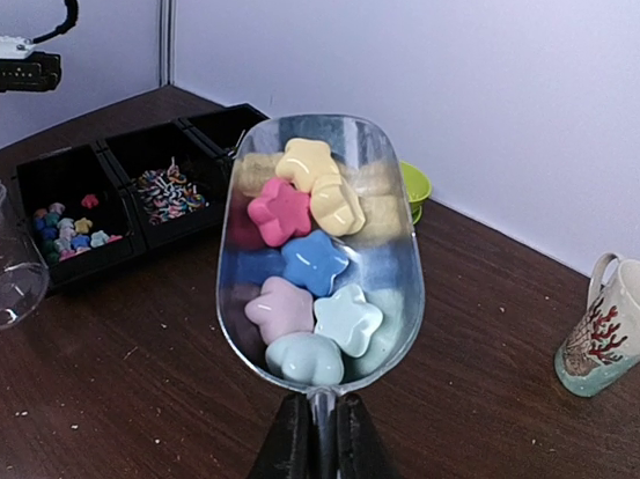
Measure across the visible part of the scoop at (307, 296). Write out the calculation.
Physical size ~ 5.8 cm
Endpoints: (216, 296), (424, 296)
Size in the image = 424 - 216 = 208 px
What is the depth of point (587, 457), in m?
0.267
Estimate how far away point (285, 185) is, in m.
0.135
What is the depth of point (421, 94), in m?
0.561
